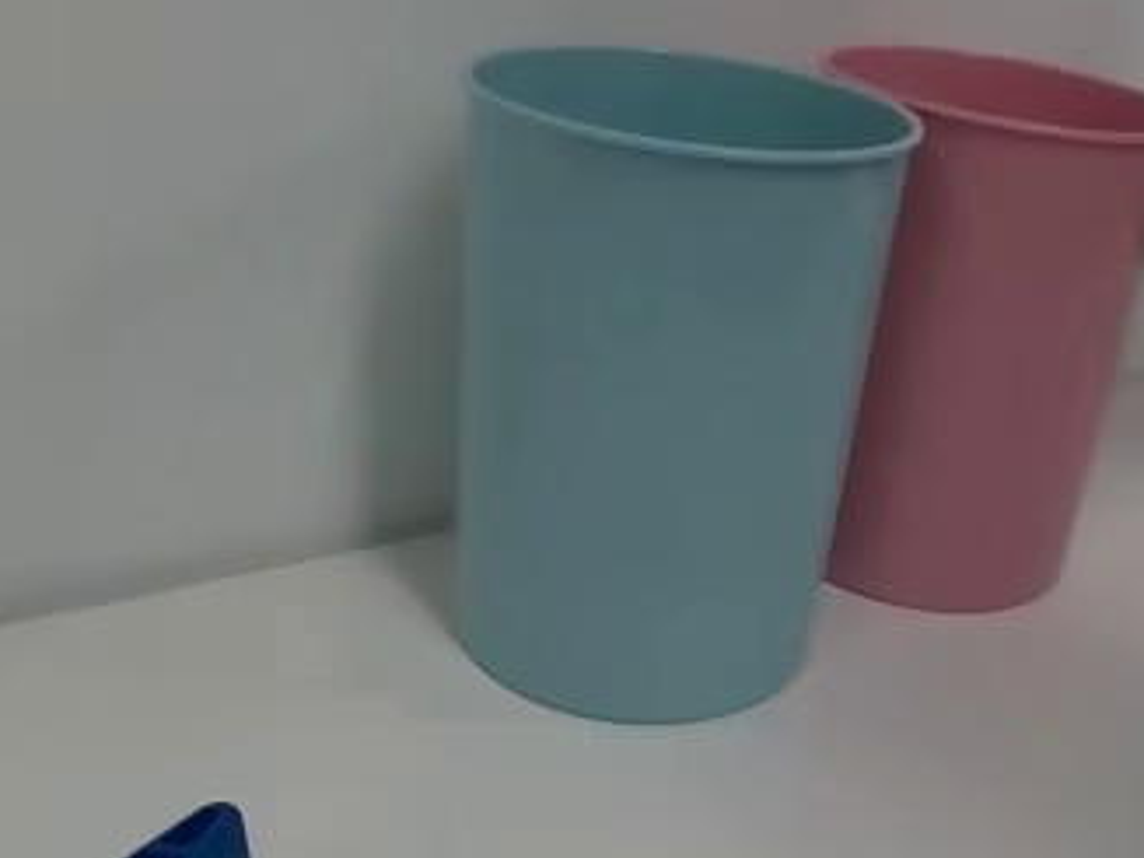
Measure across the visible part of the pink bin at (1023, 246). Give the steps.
Real span ≈ 26.1 cm
Opposite edges: (1007, 57), (1007, 607)
Span in the image = 607 − 57 = 550 px
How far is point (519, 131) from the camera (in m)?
0.43
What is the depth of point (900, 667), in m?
0.56
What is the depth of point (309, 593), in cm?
55.9
